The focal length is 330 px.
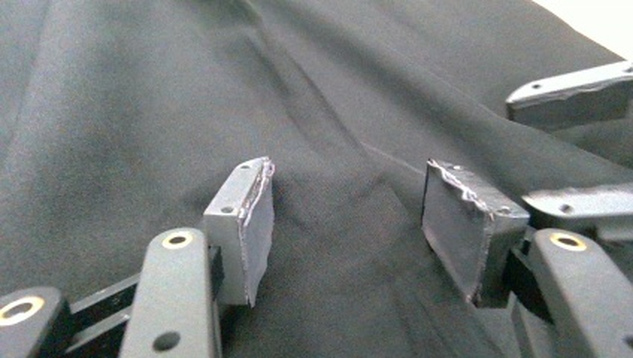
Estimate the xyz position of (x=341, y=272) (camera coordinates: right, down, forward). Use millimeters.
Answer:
(9, 34, 119)

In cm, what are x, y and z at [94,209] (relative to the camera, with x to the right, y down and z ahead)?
(-8.0, 1.1, 11.6)

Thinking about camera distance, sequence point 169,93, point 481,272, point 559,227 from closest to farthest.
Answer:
point 481,272 → point 559,227 → point 169,93

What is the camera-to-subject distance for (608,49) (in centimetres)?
19.5

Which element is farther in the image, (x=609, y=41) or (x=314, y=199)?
(x=609, y=41)

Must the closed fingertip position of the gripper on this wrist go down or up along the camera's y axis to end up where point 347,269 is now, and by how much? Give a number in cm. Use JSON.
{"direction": "down", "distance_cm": 3.1}

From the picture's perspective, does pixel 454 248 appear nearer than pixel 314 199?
Yes

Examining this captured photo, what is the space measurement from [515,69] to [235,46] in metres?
0.159

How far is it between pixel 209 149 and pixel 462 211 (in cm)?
10.2

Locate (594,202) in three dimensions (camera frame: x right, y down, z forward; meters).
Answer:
(0.085, 0.007, 0.099)

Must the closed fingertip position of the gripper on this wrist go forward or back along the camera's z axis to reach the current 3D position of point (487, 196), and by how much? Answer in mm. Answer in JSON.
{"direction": "back", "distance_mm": 32}

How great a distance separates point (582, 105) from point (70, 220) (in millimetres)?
194

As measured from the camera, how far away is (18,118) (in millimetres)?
124

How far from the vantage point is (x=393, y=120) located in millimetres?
167

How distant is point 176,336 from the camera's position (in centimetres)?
4.8

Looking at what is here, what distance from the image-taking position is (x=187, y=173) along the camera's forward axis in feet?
0.426

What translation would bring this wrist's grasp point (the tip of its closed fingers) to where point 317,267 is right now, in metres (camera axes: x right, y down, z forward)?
(-0.010, 0.031, 0.008)

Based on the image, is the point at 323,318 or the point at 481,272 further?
the point at 323,318

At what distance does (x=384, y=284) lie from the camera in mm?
120

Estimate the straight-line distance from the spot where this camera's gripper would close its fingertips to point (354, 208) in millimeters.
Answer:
26

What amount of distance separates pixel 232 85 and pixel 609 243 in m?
0.163

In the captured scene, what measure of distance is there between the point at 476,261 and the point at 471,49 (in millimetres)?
156

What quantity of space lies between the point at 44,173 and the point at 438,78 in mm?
180

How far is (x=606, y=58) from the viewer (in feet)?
0.628

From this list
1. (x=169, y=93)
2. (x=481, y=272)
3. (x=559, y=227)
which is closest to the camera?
(x=481, y=272)

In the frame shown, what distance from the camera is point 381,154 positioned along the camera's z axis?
6.14 inches

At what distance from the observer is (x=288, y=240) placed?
12.4 cm
